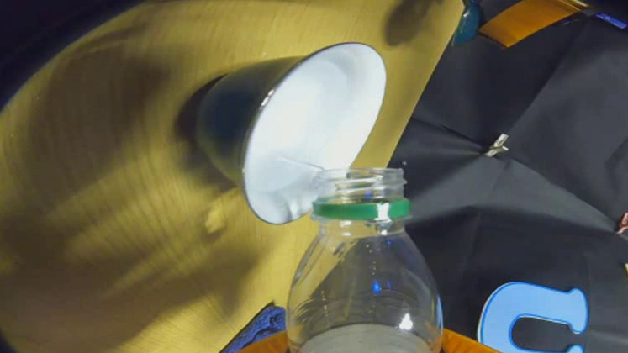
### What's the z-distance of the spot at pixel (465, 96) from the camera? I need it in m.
0.616

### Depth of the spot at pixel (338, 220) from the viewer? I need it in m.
0.089

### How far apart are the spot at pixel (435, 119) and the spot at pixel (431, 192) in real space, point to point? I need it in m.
0.271

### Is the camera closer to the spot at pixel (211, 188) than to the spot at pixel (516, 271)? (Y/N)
Y

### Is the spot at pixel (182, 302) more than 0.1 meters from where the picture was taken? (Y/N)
Y

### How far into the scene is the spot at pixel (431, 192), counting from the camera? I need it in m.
0.574

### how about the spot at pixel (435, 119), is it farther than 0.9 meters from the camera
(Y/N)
N

